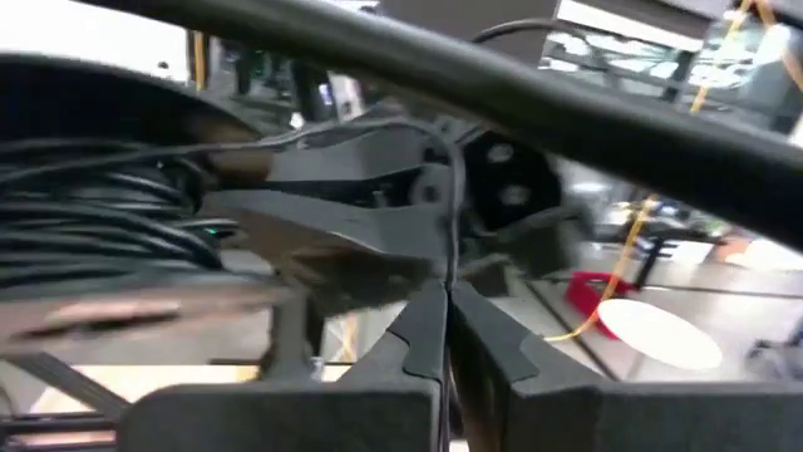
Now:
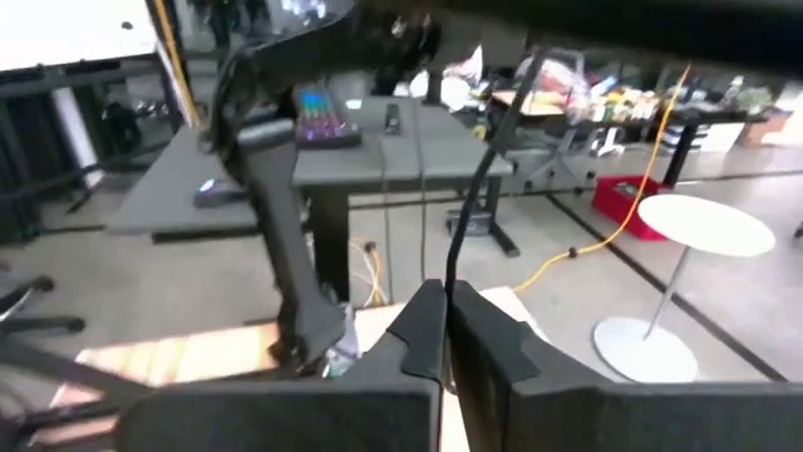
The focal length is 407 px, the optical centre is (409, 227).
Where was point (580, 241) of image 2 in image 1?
[549, 330]
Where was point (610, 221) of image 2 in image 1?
[580, 314]
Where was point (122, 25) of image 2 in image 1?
[159, 65]
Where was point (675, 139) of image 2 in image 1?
[648, 246]
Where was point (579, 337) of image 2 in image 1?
hidden
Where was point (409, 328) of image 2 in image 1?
on the gripper
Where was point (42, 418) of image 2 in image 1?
[24, 422]
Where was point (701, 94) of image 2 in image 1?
[672, 211]
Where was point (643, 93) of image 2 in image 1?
[616, 203]
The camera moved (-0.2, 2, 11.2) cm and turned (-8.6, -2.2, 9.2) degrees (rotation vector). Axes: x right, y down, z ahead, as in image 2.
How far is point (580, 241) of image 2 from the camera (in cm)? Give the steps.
In image 1: (549, 330)
Lens distortion: small
Without the rotation = (549, 330) rotated by (8.6, 2.2, -9.2) degrees = (573, 244)
Parallax in x = 573 − 580 = -7 px, too small to triangulate
Depth ≈ 251.9 cm
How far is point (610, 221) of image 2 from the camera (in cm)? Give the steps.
In image 1: (580, 314)
Lens distortion: small
Without the rotation = (580, 314) rotated by (8.6, 2.2, -9.2) degrees = (603, 223)
Parallax in x = 603 − 610 = -7 px, too small to triangulate
Depth ≈ 276.3 cm
